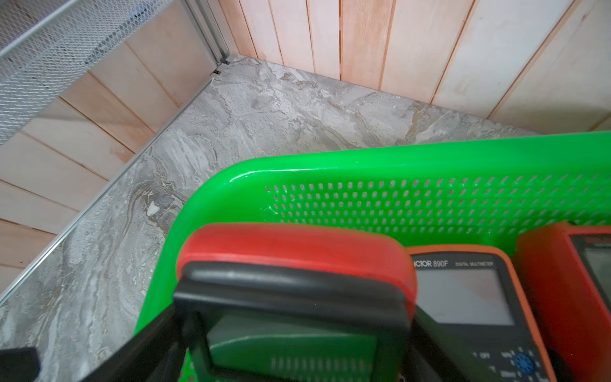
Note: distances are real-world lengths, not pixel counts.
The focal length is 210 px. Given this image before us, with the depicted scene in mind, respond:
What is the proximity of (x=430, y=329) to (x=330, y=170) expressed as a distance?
9.8cm

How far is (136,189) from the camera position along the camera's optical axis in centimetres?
33.0

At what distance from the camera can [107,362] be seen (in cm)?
6.1

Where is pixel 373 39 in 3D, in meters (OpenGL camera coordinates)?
(0.105, 0.183, -0.282)

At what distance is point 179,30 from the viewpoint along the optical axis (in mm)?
375

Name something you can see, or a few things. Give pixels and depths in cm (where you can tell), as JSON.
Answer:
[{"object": "orange multimeter", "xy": [462, 297], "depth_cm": 14.0}, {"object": "red multimeter", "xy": [297, 244]}]

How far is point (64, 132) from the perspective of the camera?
31.9 cm

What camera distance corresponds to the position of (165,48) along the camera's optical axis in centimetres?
37.1

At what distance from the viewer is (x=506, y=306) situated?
13.3 centimetres

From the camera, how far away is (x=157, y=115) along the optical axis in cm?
40.8

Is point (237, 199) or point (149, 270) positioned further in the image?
point (149, 270)

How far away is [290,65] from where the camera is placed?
1.258ft

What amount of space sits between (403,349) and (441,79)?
12.11 inches

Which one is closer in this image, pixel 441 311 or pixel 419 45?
pixel 441 311

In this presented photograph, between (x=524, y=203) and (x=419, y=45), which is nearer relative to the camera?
(x=524, y=203)

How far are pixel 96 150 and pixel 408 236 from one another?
1.562 ft

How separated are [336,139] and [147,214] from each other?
0.280 metres

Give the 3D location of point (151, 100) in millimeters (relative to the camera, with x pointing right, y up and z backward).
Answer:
(-260, 150, -391)
